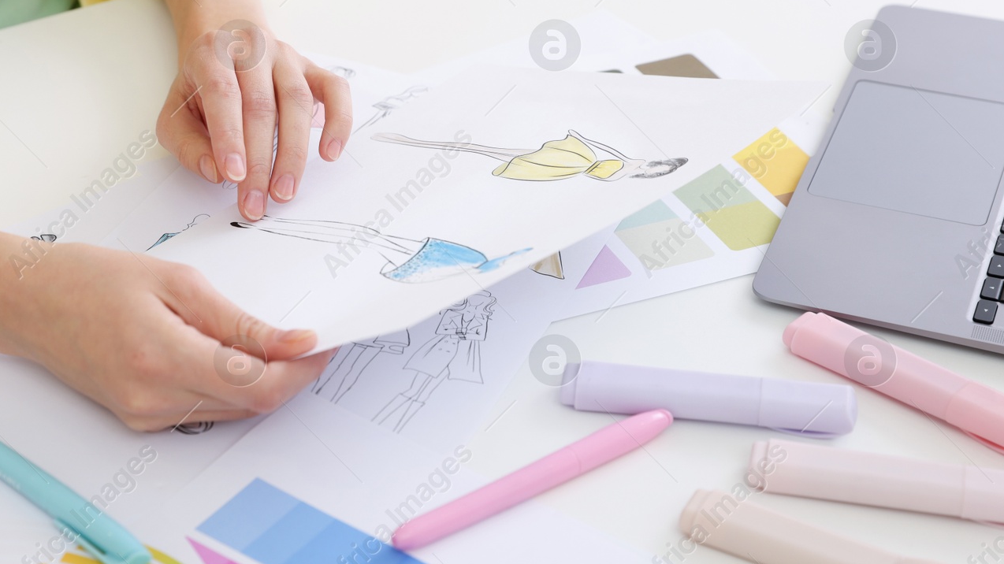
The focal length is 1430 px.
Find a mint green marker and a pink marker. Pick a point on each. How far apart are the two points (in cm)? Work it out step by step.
Mint green marker: at (39, 491), depth ≈ 61.0 cm
Pink marker: at (532, 479), depth ≈ 60.9 cm
Offset across the image ≈ 21.0 cm
Depth offset = 61.0 − 60.9 = 0.1 cm
Distance = √(offset across the image² + depth offset²) = √(21.0² + 0.1²) = 21.0 cm
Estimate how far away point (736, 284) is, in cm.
70.6
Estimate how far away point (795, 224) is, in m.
0.729
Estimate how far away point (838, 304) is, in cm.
68.1
